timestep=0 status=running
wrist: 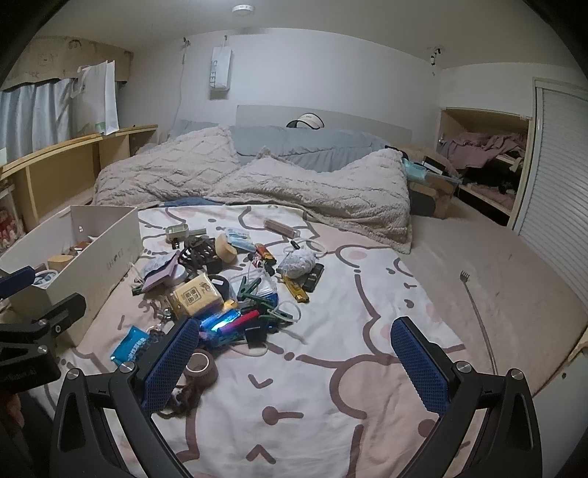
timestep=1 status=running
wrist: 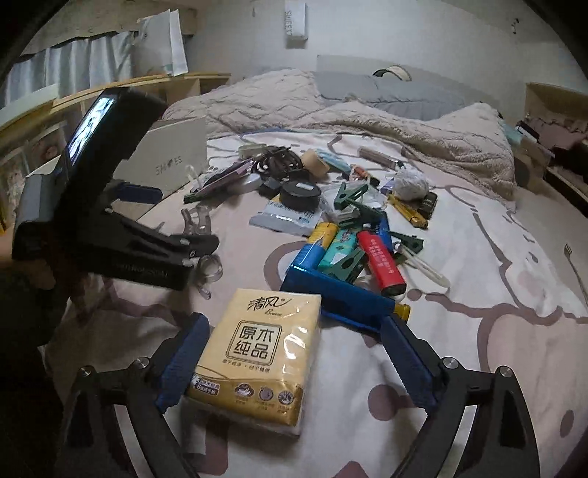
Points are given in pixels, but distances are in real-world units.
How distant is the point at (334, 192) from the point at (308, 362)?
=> About 8.3 inches
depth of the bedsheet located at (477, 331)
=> About 4.6 inches
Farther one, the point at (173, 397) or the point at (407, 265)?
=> The point at (407, 265)
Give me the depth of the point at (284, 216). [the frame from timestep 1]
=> About 9.2 inches
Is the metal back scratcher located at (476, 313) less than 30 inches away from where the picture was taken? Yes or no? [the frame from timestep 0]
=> Yes
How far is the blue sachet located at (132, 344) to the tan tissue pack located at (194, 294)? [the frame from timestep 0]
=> About 4.8 inches
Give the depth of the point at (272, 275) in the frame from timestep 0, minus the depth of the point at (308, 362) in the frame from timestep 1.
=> 13.0 inches
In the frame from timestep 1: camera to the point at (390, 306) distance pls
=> About 5.0 inches
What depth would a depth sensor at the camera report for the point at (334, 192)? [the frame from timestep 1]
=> About 10.3 inches
